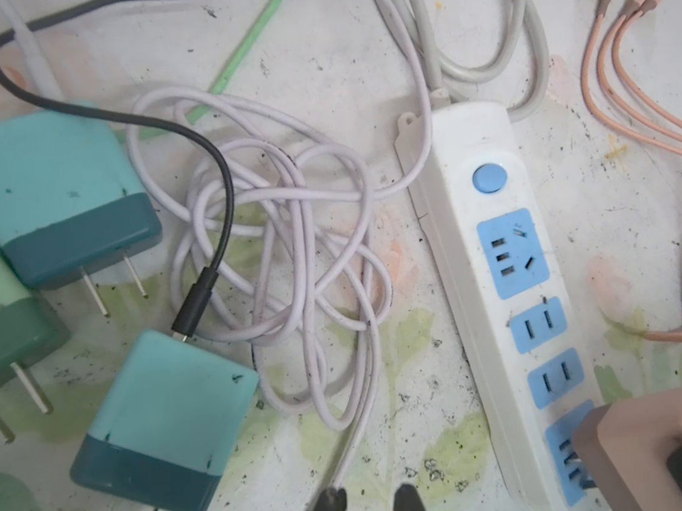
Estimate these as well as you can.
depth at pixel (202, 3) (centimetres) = 19
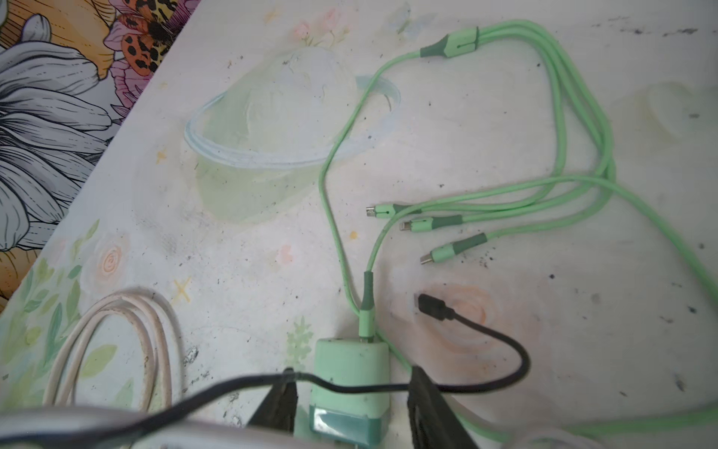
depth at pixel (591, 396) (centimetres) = 12
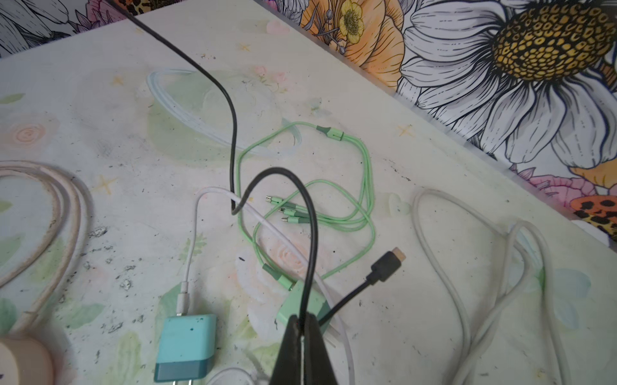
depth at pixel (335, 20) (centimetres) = 43
